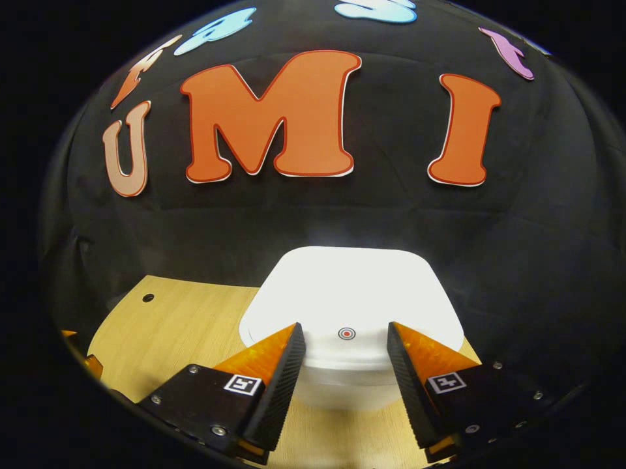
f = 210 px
point column 394, row 124 z distance from camera = 29.0 cm
point column 411, row 107 camera depth = 26.5 cm
how much farther point column 486, row 344 is than point column 352, row 88 = 17.1 cm
